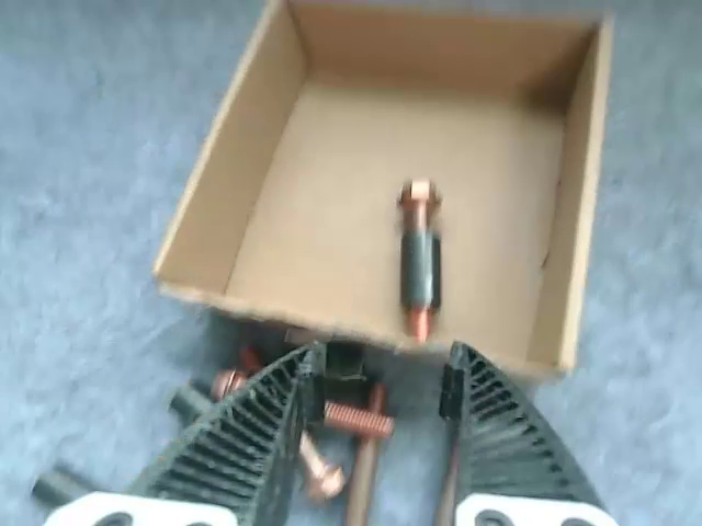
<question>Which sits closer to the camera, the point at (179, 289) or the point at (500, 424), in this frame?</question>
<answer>The point at (500, 424).</answer>
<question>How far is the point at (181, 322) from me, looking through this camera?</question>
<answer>0.238 m.</answer>
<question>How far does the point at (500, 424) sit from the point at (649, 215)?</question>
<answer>0.176 m.</answer>
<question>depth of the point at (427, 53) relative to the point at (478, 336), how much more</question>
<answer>0.036 m.</answer>
